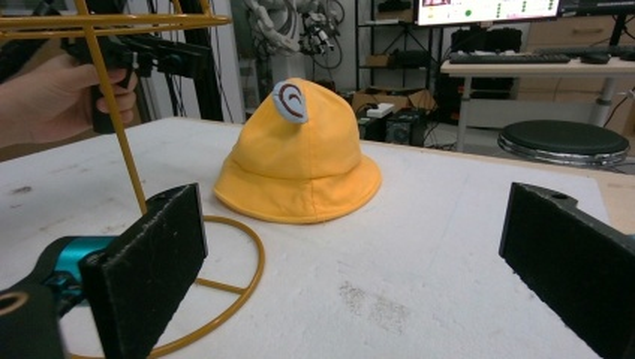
the surface at 32,91 depth value (cm): 27.6
camera distance the surface at 141,150 minus the surface at 90,90 (cm): 23.3
3D dist the surface at 421,105 to the surface at 360,124 (cm): 108.2
